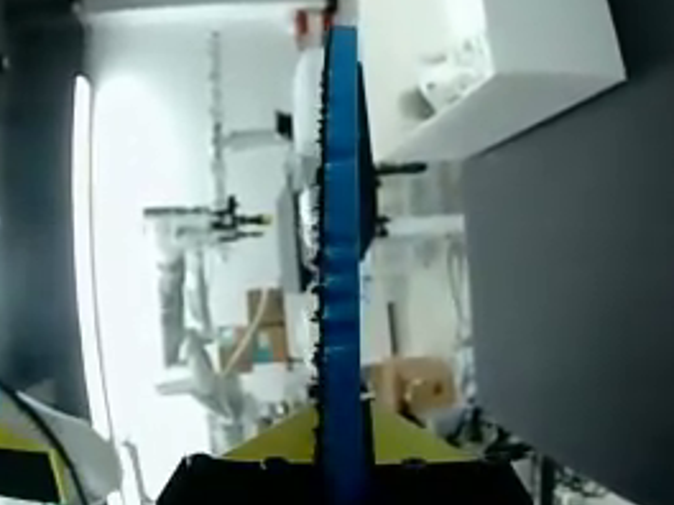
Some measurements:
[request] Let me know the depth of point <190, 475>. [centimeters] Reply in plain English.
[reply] Point <190, 475> lies at roughly 6.8 cm from the camera.
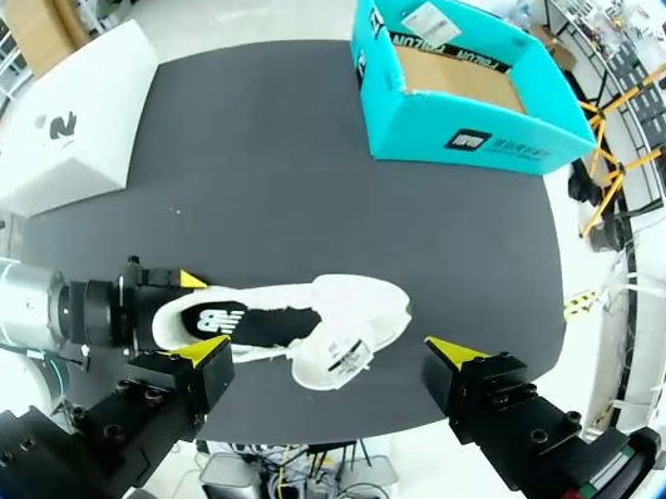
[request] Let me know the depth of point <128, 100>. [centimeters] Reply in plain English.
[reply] Point <128, 100> lies at roughly 29.9 cm from the camera.
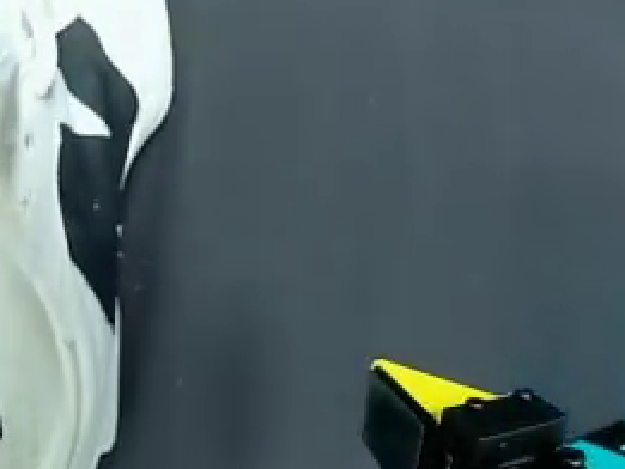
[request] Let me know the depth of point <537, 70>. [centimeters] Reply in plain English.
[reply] Point <537, 70> lies at roughly 28.0 cm from the camera.
